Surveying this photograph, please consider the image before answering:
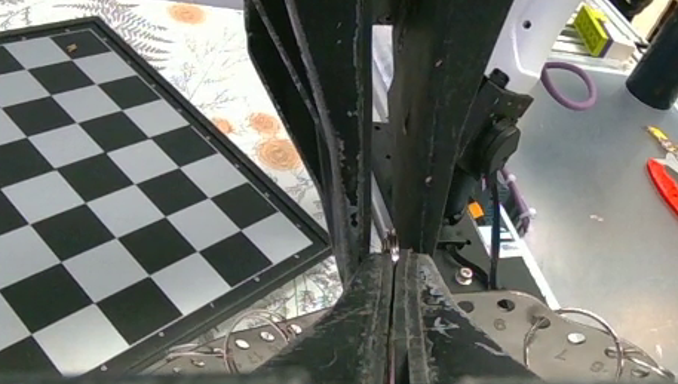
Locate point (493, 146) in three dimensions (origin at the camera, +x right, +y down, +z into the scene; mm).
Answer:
(113, -34, 456)

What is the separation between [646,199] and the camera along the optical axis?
64.7 cm

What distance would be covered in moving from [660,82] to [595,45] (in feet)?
0.394

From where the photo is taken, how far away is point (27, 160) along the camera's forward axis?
1.471 ft

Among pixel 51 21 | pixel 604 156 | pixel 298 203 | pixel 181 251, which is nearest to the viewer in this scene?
pixel 181 251

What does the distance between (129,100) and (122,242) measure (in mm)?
147

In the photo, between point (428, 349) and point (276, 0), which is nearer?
point (428, 349)

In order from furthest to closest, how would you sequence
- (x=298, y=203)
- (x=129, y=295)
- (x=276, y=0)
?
(x=298, y=203)
(x=129, y=295)
(x=276, y=0)

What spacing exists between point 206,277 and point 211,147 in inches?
4.93

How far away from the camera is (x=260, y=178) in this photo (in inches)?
19.40

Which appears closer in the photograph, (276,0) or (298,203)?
(276,0)

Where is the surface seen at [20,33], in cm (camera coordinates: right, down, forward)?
(-25.6, -12.9, 54.5)

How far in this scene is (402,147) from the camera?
16.2 centimetres

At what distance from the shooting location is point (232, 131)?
55.6 cm

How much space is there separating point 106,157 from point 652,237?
495 millimetres

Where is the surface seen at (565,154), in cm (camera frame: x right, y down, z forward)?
(24.6, -4.0, 66.8)

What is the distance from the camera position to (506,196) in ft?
1.923

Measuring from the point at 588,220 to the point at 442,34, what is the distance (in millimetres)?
518

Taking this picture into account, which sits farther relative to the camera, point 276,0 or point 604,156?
point 604,156

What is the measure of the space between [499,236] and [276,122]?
8.74 inches

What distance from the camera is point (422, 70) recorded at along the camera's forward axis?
0.143 m

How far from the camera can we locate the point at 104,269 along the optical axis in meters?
0.403

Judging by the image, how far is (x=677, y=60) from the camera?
0.766 m
